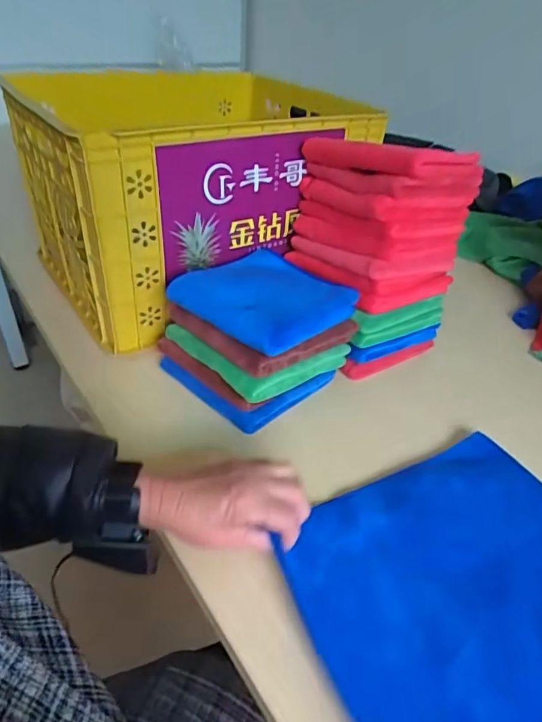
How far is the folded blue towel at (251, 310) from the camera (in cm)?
58.3
